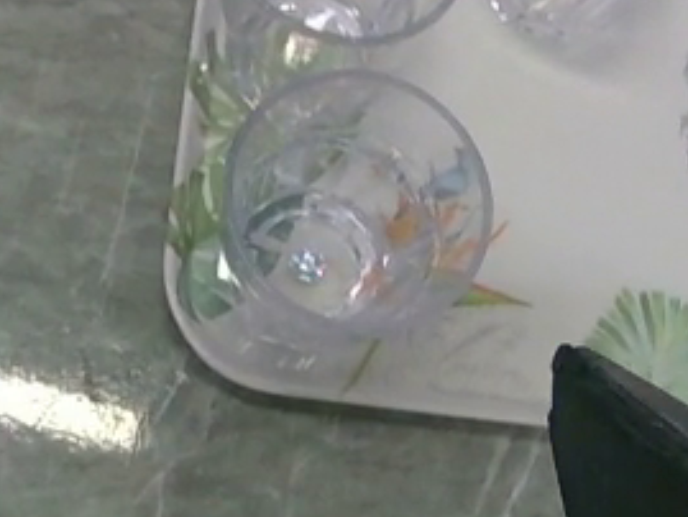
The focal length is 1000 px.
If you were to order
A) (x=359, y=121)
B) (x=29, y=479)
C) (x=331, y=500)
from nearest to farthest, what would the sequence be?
1. (x=29, y=479)
2. (x=331, y=500)
3. (x=359, y=121)

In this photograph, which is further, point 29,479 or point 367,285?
point 367,285

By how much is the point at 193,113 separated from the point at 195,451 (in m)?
0.129

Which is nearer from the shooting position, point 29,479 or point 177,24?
point 29,479

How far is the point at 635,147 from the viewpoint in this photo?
0.440 meters

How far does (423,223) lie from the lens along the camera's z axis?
0.398 m

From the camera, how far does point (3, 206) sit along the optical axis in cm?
36.6

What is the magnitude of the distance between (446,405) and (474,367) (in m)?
0.024

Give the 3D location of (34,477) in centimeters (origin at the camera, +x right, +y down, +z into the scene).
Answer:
(-10.8, 7.6, 34.4)

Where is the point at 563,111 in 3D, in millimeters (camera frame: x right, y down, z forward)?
(94, -63, 435)

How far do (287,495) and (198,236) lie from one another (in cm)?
10.1

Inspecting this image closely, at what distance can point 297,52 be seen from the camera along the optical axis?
40.9 centimetres

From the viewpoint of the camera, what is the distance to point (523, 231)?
41.4cm

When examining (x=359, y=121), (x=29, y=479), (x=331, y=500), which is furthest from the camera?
(x=359, y=121)

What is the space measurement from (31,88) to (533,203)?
0.679 feet

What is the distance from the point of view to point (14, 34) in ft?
1.264

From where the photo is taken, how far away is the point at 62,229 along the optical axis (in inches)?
14.56

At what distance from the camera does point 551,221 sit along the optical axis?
41.9 centimetres

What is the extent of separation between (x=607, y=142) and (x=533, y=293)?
8.0 centimetres

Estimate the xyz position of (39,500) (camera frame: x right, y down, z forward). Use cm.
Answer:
(-10.5, 8.4, 34.2)

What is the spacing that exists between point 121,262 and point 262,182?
0.205 feet

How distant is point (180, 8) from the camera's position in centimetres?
40.8

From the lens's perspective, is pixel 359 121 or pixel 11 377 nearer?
pixel 11 377
